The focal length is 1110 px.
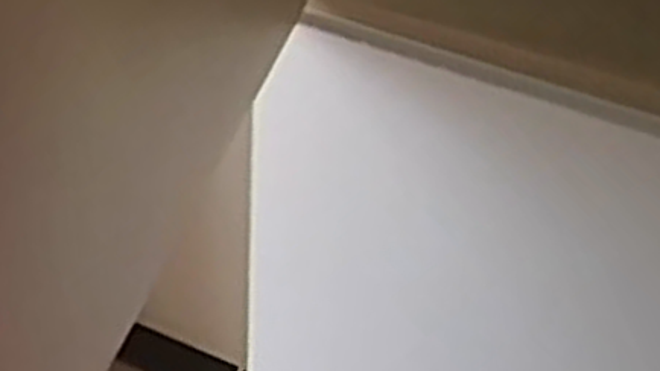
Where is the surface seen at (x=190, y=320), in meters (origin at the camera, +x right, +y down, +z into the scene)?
(-0.200, 0.193, 1.570)

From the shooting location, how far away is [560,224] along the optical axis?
0.482 meters

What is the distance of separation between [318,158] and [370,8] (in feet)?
0.254

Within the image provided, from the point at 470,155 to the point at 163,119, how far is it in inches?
8.05

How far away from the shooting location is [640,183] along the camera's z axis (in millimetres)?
446

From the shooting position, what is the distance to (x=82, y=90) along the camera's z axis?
2.032ft

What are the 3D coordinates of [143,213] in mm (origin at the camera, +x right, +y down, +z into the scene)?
(-107, 16, 630)

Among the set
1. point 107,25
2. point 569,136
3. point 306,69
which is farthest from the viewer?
point 107,25

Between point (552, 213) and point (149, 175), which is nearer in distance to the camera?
point (552, 213)

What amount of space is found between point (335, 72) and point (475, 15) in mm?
175

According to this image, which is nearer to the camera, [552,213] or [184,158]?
[552,213]

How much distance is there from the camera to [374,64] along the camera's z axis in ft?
1.565

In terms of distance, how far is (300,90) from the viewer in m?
0.508

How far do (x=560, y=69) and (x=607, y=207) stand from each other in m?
0.060

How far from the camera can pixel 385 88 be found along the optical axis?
0.482 m

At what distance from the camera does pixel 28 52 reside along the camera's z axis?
2.023ft

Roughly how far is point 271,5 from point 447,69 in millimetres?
114

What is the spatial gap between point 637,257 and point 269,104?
17.9 cm

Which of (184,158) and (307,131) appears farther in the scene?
(184,158)

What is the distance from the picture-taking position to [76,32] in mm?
608

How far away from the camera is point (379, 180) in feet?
1.706

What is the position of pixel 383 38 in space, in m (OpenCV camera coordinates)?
(0.023, -0.063, 0.488)

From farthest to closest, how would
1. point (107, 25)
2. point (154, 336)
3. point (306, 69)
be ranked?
point (154, 336), point (107, 25), point (306, 69)
